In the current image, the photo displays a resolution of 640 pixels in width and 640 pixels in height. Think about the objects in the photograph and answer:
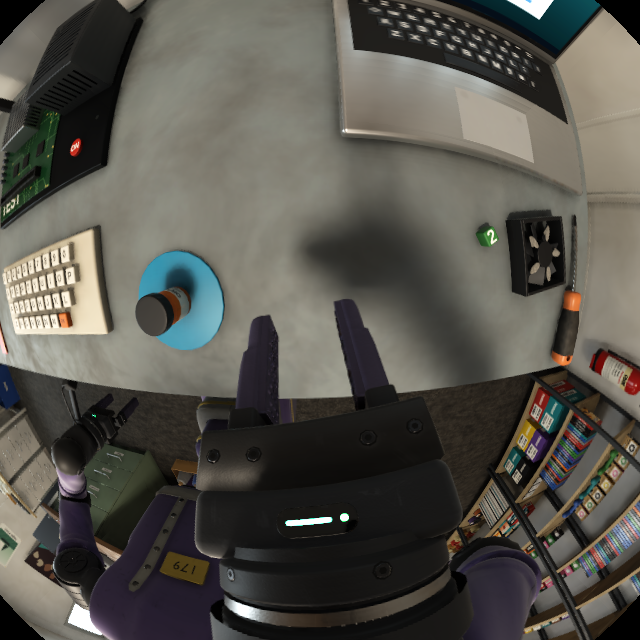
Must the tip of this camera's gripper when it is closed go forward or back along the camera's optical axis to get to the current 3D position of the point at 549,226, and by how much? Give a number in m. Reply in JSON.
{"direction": "forward", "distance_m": 0.069}

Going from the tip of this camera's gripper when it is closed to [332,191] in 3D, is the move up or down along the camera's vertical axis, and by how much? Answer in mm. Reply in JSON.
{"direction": "up", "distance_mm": 109}

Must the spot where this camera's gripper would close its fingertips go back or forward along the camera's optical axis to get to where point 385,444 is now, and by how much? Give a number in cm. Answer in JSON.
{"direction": "back", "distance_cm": 7.2}

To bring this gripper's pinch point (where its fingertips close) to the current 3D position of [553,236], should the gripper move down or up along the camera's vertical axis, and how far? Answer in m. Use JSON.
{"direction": "up", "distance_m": 0.098}

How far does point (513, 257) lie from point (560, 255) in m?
0.077

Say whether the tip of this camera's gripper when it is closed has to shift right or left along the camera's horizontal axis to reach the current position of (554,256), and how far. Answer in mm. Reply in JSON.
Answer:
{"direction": "right", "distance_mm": 288}

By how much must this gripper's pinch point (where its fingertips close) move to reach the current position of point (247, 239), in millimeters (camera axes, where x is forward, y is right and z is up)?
(77, -55, 70)

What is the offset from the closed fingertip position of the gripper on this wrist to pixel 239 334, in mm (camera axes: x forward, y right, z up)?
(103, -69, -14)

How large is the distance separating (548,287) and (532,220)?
0.257 ft

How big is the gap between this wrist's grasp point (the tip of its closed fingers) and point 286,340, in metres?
0.110

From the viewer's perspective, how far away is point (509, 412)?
4.452 ft

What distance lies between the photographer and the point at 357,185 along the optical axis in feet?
0.643

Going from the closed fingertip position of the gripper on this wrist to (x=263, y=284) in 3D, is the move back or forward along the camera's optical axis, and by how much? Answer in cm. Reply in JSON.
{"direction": "forward", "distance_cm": 9.0}

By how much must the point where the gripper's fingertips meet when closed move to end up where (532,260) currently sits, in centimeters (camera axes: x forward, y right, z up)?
(7.3, 23.9, 6.5)

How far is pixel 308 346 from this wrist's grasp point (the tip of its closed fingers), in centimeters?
11.1

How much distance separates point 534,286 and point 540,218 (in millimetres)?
76

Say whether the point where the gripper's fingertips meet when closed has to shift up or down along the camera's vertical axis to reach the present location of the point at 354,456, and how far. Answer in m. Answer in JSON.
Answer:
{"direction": "down", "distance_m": 0.035}

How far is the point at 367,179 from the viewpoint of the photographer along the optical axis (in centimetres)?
19.4

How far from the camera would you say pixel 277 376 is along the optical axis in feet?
0.363

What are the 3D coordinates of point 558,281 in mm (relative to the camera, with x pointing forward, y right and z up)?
(203, 280, 45)
